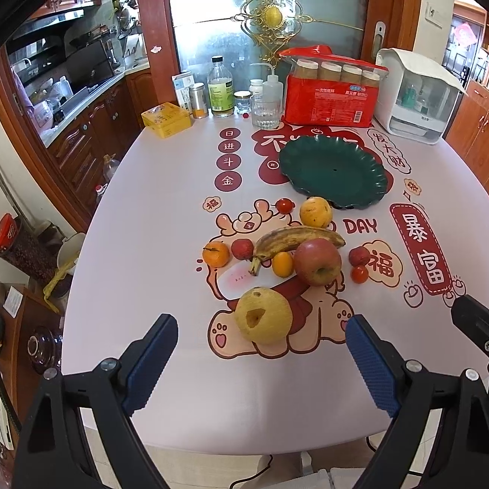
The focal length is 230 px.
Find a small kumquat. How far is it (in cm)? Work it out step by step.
Location: (283, 264)
Opposite edges: (282, 251), (282, 278)
Size in the image = 278 - 251 = 27 px
Actual size ≈ 3.8 cm
Distance = focal length × actual size / size in the image = 230 × 3.8 / 27 = 32.4 cm
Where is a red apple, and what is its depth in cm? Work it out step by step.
Location: (318, 261)
Opposite edges: (314, 238), (320, 286)
Size in the image = √((320 - 314)² + (286 - 238)²) = 48 px
Actual size ≈ 6.7 cm
Distance = focal length × actual size / size in the image = 230 × 6.7 / 48 = 32.1 cm
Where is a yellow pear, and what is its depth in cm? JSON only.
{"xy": [263, 315], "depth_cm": 26.0}
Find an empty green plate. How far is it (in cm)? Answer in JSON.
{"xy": [332, 171], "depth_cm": 45.9}
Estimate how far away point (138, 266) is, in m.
0.356
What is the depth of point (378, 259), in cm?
35.8
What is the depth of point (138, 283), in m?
0.340
